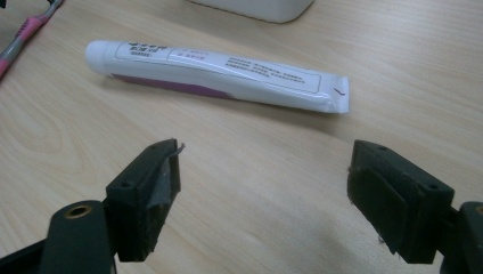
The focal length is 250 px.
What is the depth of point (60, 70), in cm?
23.1
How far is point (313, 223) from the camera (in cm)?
12.9
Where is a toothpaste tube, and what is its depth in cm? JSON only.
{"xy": [222, 71], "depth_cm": 16.4}
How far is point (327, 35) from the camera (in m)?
0.21
